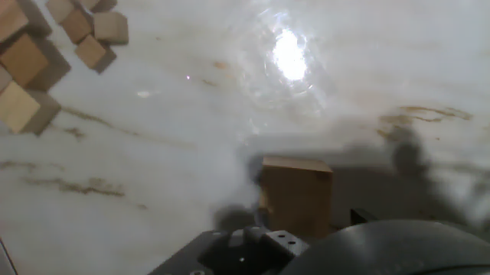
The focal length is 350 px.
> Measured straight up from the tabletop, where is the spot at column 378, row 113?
0.0 inches
